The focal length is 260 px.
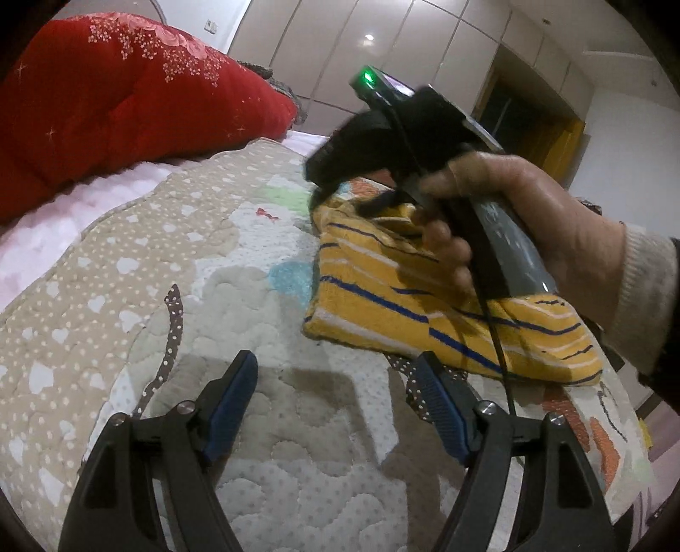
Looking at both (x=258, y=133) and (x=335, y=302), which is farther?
(x=258, y=133)

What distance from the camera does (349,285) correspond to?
0.484ft

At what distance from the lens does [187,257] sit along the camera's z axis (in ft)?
0.512

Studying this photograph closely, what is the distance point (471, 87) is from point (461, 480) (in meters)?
2.514

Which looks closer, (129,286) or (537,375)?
(129,286)

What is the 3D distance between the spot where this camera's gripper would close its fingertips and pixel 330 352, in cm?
1.1

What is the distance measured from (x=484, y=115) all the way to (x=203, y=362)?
11.638 feet

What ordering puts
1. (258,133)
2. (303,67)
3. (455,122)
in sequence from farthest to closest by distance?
(303,67)
(258,133)
(455,122)

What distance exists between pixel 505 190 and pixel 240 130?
441 millimetres

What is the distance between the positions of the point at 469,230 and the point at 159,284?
18.4cm

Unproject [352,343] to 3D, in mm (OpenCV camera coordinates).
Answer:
(8, 34, 146)

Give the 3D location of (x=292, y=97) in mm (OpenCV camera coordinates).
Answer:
(-205, -839, 946)

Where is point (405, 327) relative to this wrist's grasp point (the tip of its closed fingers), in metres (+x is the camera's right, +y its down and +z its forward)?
(0.040, -0.009, 0.018)

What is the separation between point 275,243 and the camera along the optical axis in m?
0.211

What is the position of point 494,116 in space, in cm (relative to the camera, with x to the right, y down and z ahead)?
(192.7, -207.2, 229.9)

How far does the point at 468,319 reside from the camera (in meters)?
0.171

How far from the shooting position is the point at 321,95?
1658 mm

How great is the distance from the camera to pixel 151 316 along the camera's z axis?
0.357 ft

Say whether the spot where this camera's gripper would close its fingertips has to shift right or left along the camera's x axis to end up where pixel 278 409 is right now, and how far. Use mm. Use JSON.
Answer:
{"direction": "left", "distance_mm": 25}

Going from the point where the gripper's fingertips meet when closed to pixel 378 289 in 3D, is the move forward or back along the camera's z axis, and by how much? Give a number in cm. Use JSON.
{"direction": "forward", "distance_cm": 2.5}

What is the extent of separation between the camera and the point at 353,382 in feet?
0.423

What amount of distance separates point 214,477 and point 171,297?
0.098 meters

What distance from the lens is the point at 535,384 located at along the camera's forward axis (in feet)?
0.568

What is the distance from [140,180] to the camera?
21.6 cm

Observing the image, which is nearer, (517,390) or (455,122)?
(455,122)

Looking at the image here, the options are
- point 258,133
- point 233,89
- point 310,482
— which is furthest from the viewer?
point 258,133

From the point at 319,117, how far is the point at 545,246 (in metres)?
2.126
